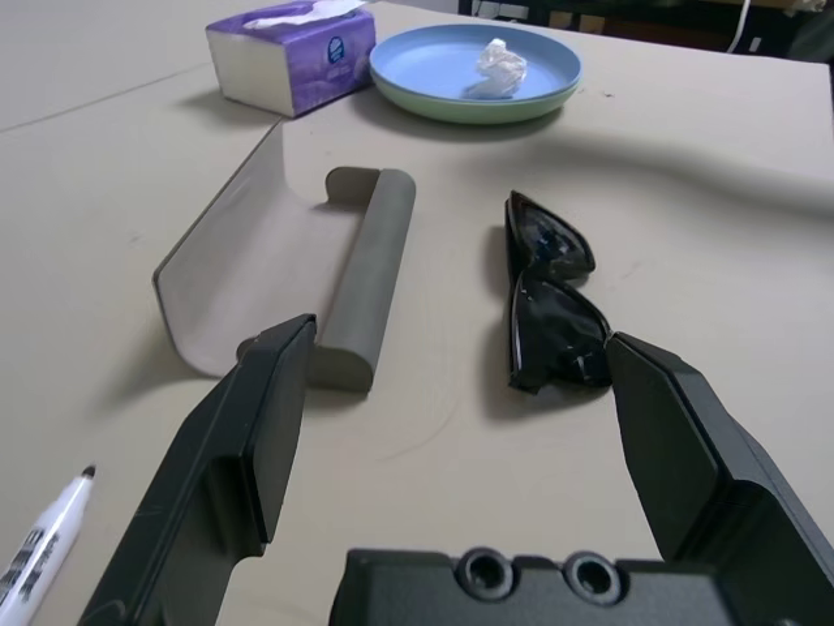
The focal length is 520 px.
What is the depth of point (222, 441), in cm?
8.1
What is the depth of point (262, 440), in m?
0.085
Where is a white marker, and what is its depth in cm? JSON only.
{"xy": [46, 547], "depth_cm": 16.4}
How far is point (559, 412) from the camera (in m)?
0.220
